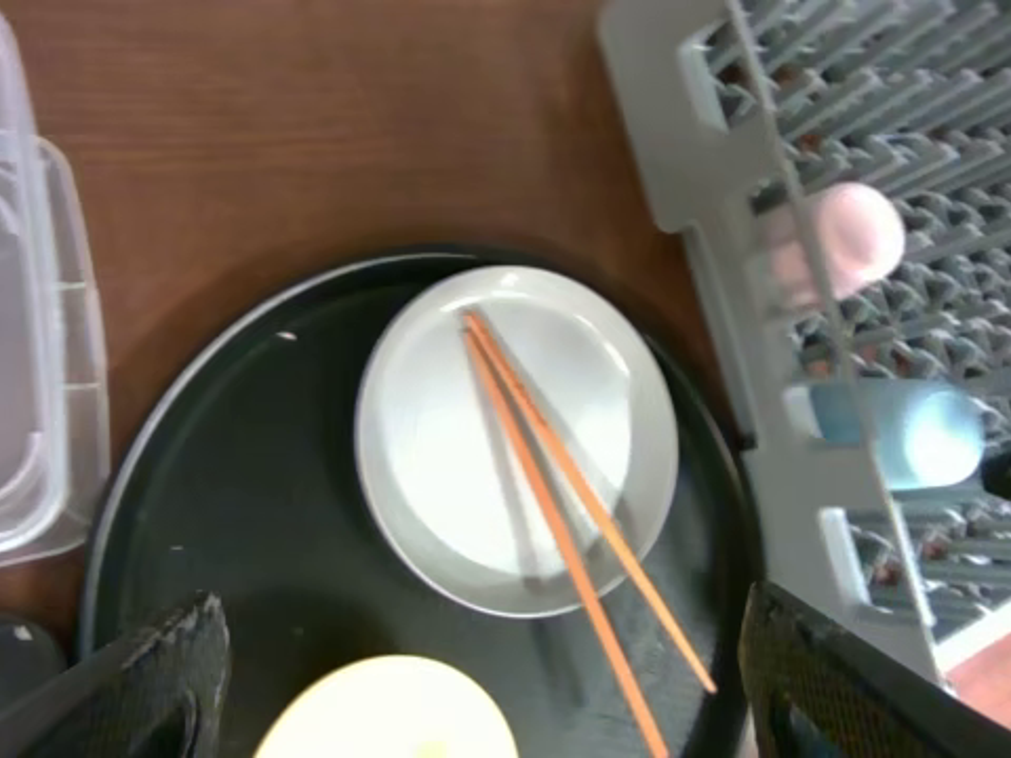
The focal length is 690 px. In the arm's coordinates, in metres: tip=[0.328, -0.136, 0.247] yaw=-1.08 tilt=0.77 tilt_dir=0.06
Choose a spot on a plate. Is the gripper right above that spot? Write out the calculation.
Plate: at (439, 466)
Where the gripper would land: (282, 561)
Error right in the picture ≈ 0.076 m
Error up in the picture ≈ 0.049 m
Picture right, in the arm's axes = (cos(yaw), sin(yaw)) = (cos(-1.08), sin(-1.08)) = (0.471, -0.882)
Picture up, in the arm's axes = (-sin(yaw), cos(yaw)) = (0.882, 0.471)
Move = error right * picture right + error up * picture up = 0.076 * (0.471, -0.882) + 0.049 * (0.882, 0.471) = (0.079, -0.044) m
New position = tip + move = (0.328, -0.136) + (0.079, -0.044) = (0.407, -0.180) m
Distance to move = sqrt(0.079^2 + (-0.044)^2) = 0.090 m
Lined up (within 0.02 m)? 0.090 >= 0.02, so no
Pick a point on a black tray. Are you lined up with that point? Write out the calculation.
Black tray: at (239, 523)
Where the gripper would land: (282, 561)
Error right in the picture ≈ -0.021 m
Error up in the picture ≈ 0.018 m
Picture right, in the arm's axes = (cos(yaw), sin(yaw)) = (cos(-1.08), sin(-1.08)) = (0.471, -0.882)
Picture up, in the arm's axes = (-sin(yaw), cos(yaw)) = (0.882, 0.471)
Move = error right * picture right + error up * picture up = -0.021 * (0.471, -0.882) + 0.018 * (0.882, 0.471) = (0.006, 0.027) m
New position = tip + move = (0.328, -0.136) + (0.006, 0.027) = (0.334, -0.109) m
Distance to move = sqrt(0.006^2 + 0.027^2) = 0.028 m
Lined up (within 0.02 m)? 0.028 >= 0.02, so no
